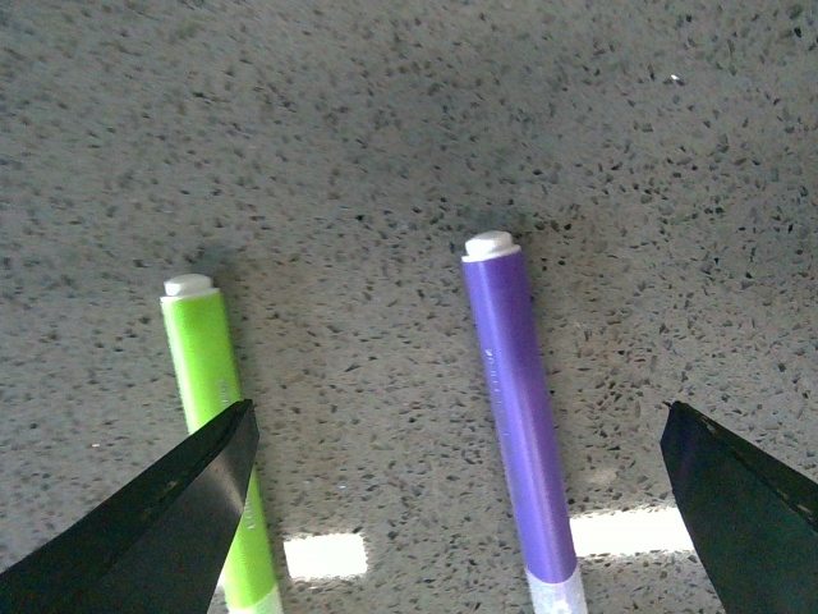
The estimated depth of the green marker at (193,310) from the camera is 0.13 metres.
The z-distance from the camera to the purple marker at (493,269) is 0.13 metres.
